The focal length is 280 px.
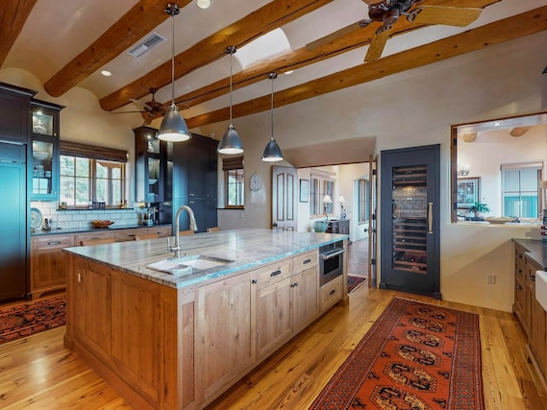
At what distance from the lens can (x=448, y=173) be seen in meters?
3.67

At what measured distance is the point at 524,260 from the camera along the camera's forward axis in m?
2.62

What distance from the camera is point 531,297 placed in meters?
2.29

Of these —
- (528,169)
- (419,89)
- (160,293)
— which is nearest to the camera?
(160,293)

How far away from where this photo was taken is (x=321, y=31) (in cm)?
299

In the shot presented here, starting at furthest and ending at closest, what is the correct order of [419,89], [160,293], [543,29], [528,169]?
[528,169] > [419,89] > [543,29] > [160,293]

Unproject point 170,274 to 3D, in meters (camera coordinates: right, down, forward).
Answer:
(-0.59, 0.40, 1.60)

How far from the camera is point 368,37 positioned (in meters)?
2.90

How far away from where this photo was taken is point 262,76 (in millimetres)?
3745

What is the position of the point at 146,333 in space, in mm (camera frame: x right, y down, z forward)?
(-764, 776, 1665)

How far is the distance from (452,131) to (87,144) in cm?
564

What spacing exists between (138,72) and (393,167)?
3.97m

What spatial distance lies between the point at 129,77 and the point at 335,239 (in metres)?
3.84

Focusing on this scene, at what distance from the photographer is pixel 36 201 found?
411 cm

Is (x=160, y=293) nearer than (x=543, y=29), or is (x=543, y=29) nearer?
(x=160, y=293)

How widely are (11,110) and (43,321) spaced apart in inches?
102

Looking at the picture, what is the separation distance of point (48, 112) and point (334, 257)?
452 cm

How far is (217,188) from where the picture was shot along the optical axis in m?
6.40

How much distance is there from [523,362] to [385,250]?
2042mm

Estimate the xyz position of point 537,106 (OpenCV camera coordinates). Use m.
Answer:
(3.01, -1.13, 3.12)

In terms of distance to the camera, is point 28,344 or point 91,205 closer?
point 28,344

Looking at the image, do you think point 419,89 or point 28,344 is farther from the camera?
point 419,89

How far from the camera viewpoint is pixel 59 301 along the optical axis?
3.62m
